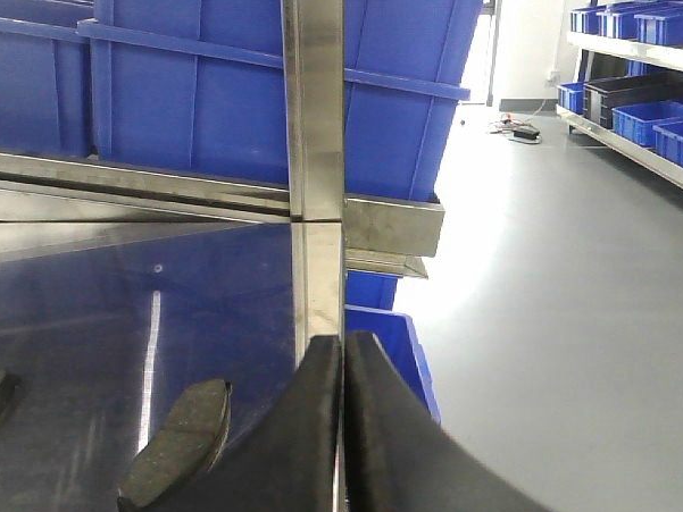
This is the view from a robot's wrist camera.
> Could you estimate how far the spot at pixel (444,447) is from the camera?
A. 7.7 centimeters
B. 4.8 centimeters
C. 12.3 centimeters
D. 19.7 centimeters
A
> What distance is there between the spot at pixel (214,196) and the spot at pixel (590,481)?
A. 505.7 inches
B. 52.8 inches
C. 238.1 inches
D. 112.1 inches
B
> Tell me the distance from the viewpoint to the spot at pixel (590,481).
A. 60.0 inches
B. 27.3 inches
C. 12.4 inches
A
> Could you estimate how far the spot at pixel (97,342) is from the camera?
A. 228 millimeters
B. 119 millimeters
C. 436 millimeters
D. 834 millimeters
C
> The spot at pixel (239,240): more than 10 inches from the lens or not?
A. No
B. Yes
B
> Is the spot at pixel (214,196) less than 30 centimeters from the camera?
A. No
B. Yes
A
